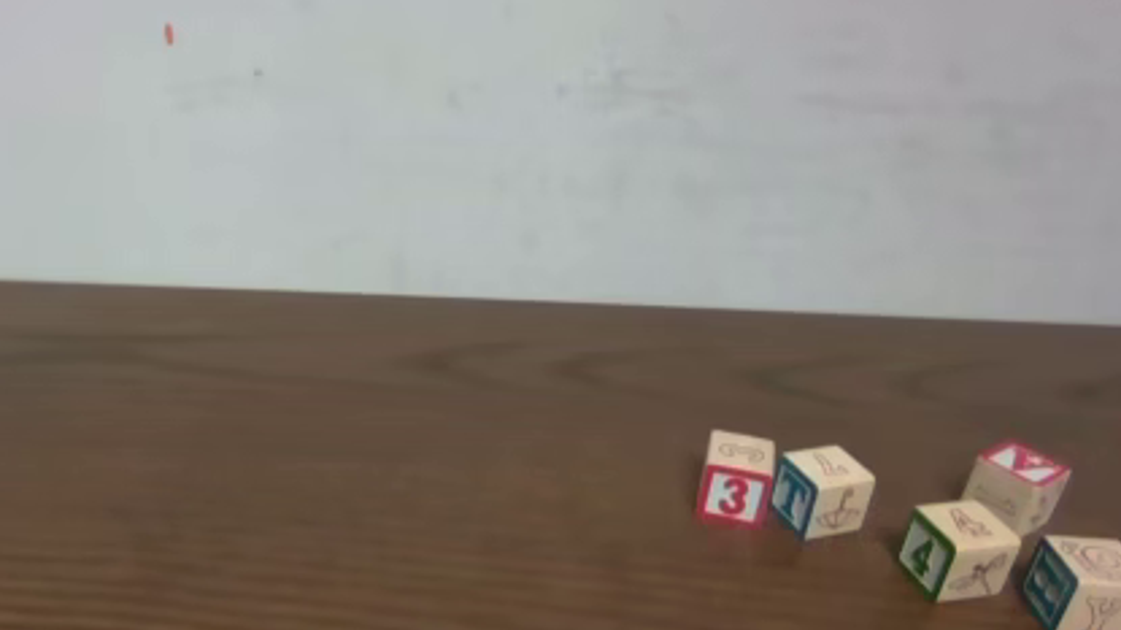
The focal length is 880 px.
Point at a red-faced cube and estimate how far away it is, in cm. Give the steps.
Pixel: (1017, 477)
Edges: (972, 465), (1054, 506)
Size in pixels = √((1054 − 972)² + (506 − 465)²) = 92 px
Actual size ≈ 3.8 cm
Depth = focal length × actual size / size in pixels = 880 × 3.8 / 92 = 36.3 cm
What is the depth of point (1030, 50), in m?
0.50
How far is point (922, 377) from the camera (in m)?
0.52
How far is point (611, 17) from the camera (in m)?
0.50
